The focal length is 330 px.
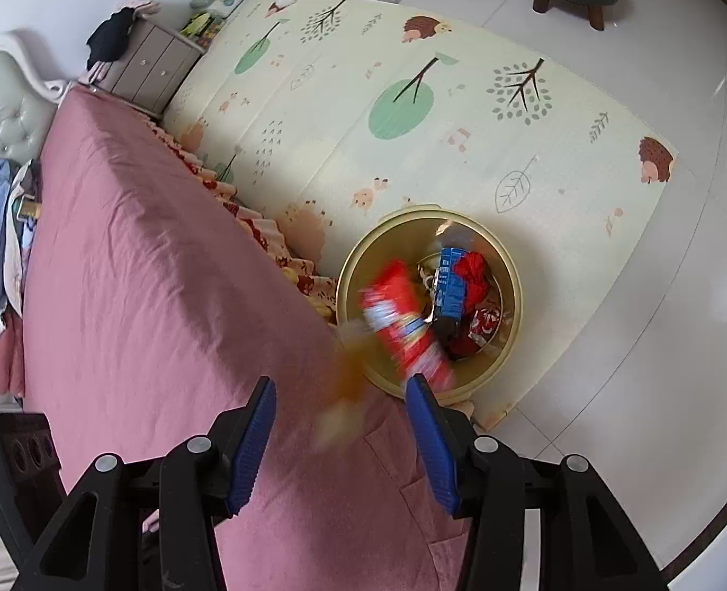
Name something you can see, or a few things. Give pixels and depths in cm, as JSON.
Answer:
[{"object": "yellow bin", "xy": [511, 284], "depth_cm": 41.7}, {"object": "pink bed", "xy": [156, 290], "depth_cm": 34.8}]

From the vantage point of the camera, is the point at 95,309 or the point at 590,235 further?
the point at 590,235

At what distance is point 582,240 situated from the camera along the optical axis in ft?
1.933

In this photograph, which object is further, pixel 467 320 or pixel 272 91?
pixel 272 91

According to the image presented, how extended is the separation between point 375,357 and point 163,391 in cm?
31.6

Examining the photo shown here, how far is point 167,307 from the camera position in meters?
0.335

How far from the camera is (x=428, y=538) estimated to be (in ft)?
0.810

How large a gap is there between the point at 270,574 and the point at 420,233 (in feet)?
1.808

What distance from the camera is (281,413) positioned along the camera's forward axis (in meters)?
0.292

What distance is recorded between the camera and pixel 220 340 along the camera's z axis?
1.059ft

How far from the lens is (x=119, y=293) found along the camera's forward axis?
0.376 m

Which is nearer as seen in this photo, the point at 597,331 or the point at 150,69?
the point at 597,331

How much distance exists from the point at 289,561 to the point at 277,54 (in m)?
1.391

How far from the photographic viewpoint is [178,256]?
0.387 metres

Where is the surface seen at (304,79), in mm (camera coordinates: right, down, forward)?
(-180, -715, 888)

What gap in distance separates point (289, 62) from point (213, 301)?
1.011 metres

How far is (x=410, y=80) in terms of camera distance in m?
0.750

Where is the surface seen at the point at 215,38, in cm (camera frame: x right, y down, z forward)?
(-71.5, -131.6, 113.7)
